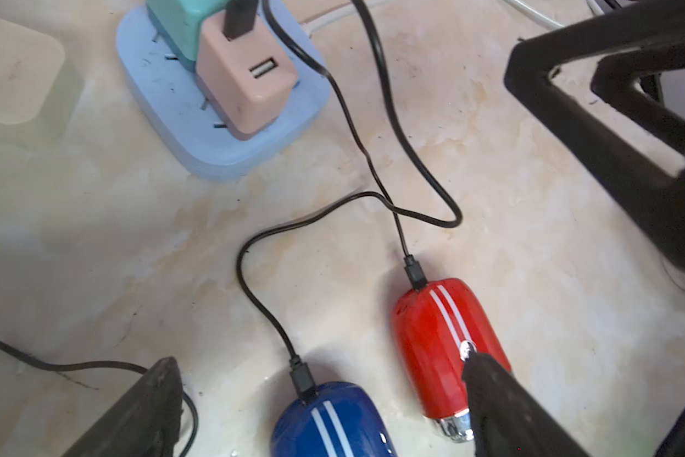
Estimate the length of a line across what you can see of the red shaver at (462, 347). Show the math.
True span ≈ 5.2 cm
Edges: (407, 372), (495, 334)
Span in the image = sqrt((495 - 407)^2 + (372 - 334)^2) = 96 px
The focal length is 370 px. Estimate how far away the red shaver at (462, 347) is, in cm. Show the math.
Distance = focal length * true span / span in the image = 370 * 5.2 / 96 = 20.0 cm
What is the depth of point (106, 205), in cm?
18.8
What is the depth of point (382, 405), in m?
0.203
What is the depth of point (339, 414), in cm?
16.5
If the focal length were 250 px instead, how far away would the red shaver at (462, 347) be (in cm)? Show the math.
Distance = focal length * true span / span in the image = 250 * 5.2 / 96 = 13.5 cm
